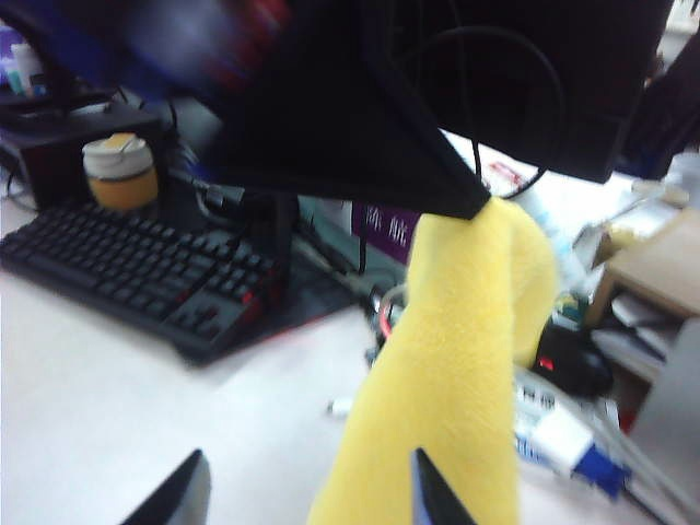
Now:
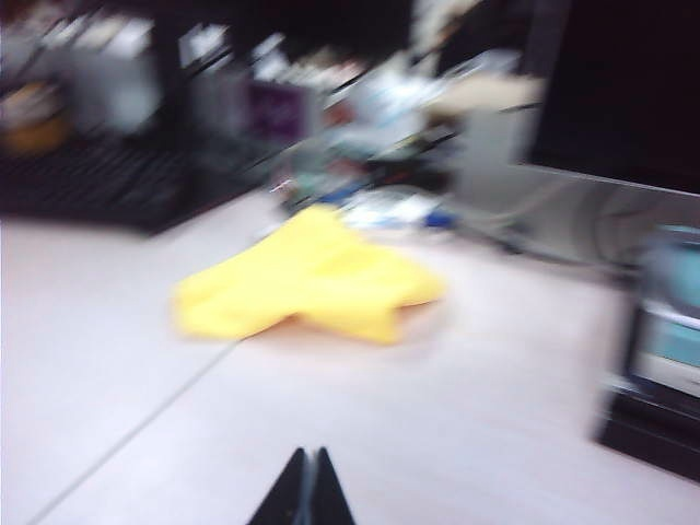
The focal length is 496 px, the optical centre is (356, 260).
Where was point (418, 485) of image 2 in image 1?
out of view
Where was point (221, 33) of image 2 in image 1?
hidden
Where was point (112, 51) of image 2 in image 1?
hidden
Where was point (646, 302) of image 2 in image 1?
out of view
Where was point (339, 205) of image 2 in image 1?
hidden
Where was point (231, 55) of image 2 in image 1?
hidden
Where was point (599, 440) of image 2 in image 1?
out of view
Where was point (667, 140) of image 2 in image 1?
out of view
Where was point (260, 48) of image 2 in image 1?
hidden
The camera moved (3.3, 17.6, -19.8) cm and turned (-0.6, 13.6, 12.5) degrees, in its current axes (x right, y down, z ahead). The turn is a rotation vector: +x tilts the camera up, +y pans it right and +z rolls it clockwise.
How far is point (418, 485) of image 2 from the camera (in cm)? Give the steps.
In image 1: out of view, so can't triangulate
Depth by eye ≈ 36.1 cm
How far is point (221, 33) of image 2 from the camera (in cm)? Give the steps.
In image 1: hidden, so can't triangulate
Depth by eye ≈ 73.8 cm
